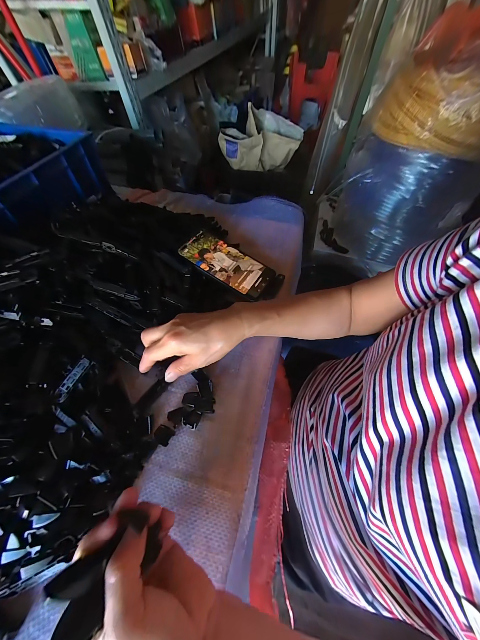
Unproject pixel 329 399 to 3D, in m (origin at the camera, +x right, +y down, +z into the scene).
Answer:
(0.127, 0.112, 0.314)

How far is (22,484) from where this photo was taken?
21.8 cm

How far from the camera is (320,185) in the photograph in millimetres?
987

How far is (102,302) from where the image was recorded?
0.303m

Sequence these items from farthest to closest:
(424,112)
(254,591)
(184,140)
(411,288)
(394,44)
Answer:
(184,140)
(394,44)
(424,112)
(254,591)
(411,288)

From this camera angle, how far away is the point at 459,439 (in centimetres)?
14.6

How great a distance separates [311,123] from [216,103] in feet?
4.243

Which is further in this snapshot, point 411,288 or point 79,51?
point 79,51

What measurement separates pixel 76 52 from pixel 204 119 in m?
0.571

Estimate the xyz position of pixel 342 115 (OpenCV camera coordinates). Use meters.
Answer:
(0.363, -0.724, 0.787)

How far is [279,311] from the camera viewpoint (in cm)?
27.4

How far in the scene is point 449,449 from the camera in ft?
0.488

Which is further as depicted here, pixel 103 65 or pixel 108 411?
pixel 103 65

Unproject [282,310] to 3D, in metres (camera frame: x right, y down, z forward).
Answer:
(0.053, -0.012, 0.277)

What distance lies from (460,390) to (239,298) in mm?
269

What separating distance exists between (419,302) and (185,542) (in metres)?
0.333

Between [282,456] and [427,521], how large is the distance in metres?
0.233

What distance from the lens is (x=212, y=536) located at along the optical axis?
218mm

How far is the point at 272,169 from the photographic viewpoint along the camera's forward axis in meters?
1.036

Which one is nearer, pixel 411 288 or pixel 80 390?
pixel 411 288

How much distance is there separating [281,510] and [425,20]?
112.9 cm

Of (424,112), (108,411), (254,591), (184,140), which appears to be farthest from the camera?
(184,140)

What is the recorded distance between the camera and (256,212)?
18.96 inches
